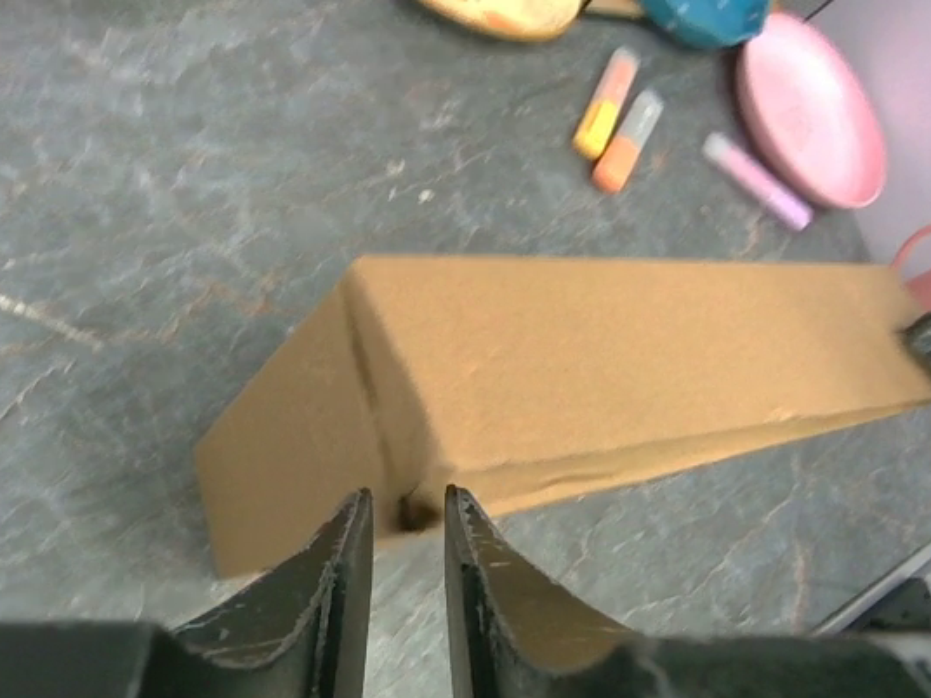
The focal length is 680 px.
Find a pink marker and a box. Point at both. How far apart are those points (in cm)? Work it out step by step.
Pink marker: pixel (726, 157), depth ≈ 55.8 cm
Box: pixel (527, 381), depth ≈ 16.4 cm
Offset across the image ≈ 31.1 cm
Depth offset = 55.8 − 16.4 = 39.4 cm
Distance = √(offset across the image² + depth offset²) = √(31.1² + 39.4²) = 50.2 cm
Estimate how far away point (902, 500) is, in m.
0.577
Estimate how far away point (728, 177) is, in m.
0.572
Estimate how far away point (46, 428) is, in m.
0.282
